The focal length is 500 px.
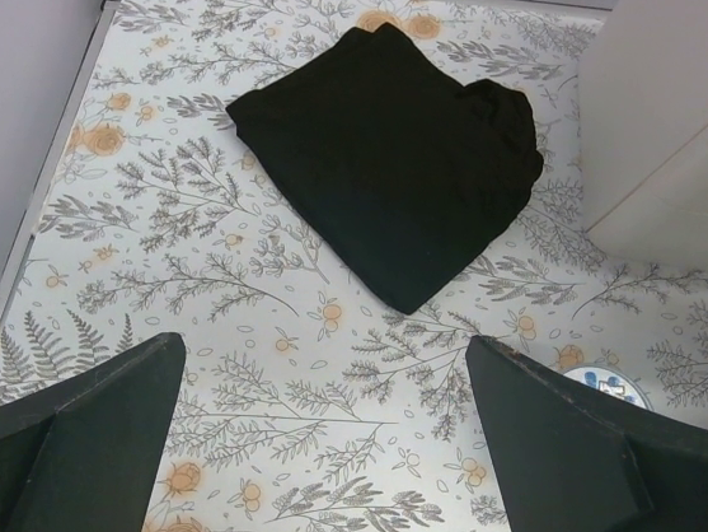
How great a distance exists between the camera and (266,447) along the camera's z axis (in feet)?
1.05

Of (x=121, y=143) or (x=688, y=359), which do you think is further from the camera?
(x=121, y=143)

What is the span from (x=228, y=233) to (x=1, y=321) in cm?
17.5

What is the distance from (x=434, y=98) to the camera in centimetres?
40.1

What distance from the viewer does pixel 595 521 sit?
80 mm

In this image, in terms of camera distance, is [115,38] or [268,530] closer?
[268,530]

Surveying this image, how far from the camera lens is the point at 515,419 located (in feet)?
0.37

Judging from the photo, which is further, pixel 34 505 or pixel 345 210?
pixel 345 210

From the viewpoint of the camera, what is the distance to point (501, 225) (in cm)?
37.0

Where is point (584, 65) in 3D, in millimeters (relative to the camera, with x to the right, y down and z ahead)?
(194, -169, 434)

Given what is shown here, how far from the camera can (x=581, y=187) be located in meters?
0.40

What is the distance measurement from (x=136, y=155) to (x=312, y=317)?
0.20 metres

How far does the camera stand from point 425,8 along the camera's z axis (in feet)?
1.52

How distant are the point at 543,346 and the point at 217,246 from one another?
246 millimetres

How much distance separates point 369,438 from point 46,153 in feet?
1.21

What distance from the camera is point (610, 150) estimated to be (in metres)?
0.37

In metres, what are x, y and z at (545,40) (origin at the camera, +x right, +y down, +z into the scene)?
(0.170, -0.201, 0.457)
